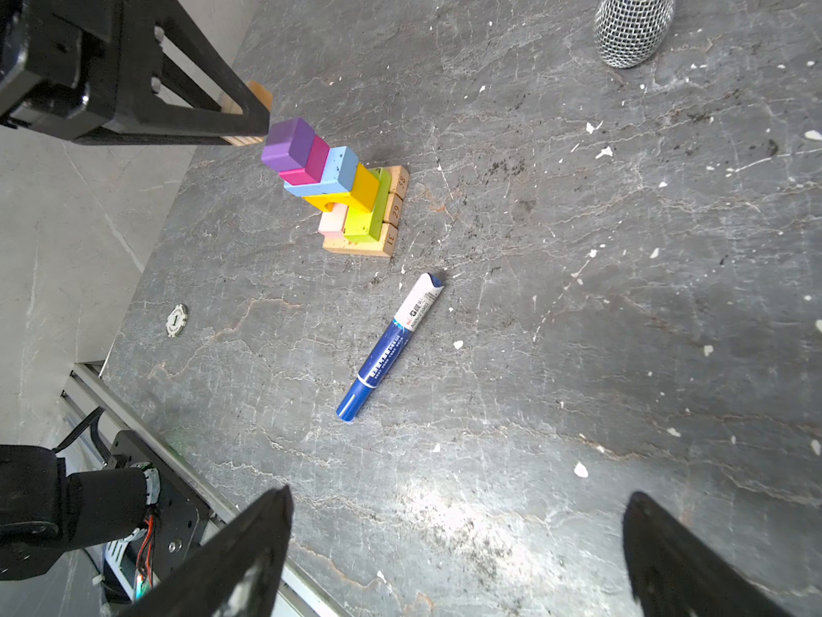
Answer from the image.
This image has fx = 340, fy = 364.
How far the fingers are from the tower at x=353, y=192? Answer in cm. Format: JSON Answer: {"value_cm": 23.7}
